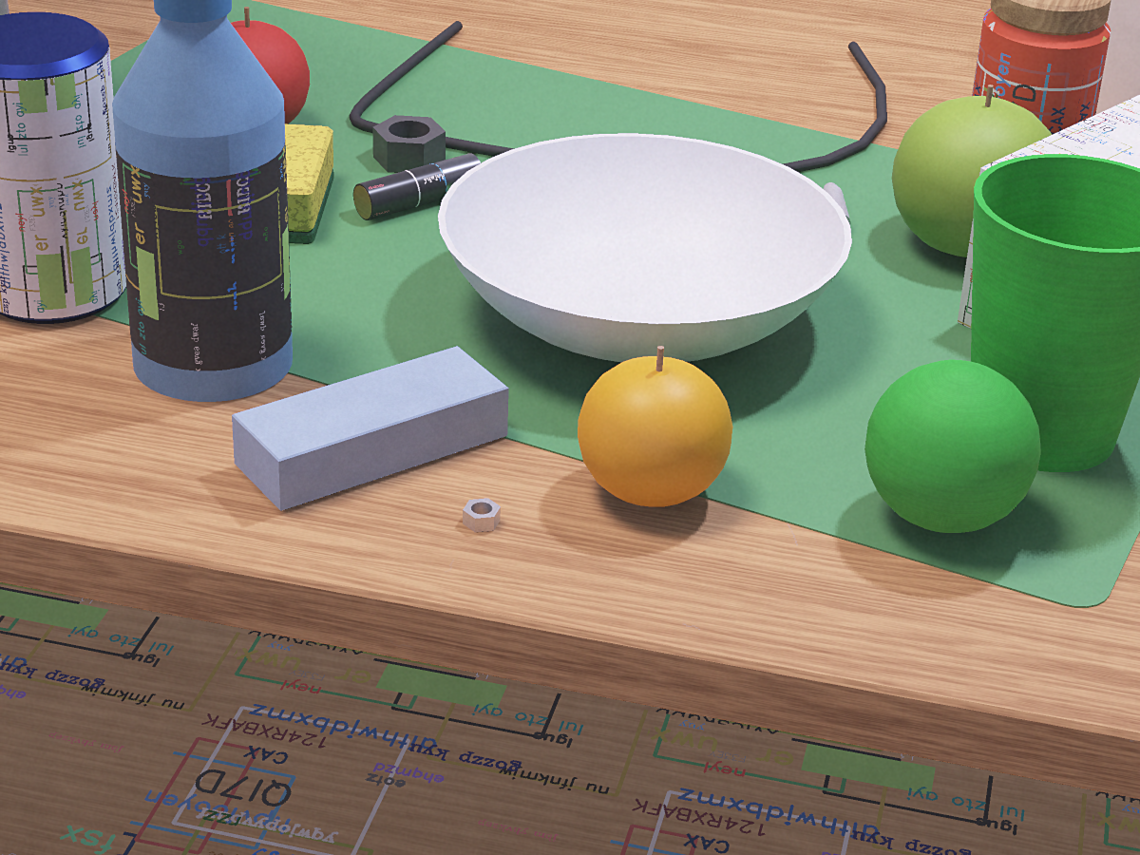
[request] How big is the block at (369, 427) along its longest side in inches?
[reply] 4.4
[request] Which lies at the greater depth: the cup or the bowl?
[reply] bowl
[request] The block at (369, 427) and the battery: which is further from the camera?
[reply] battery
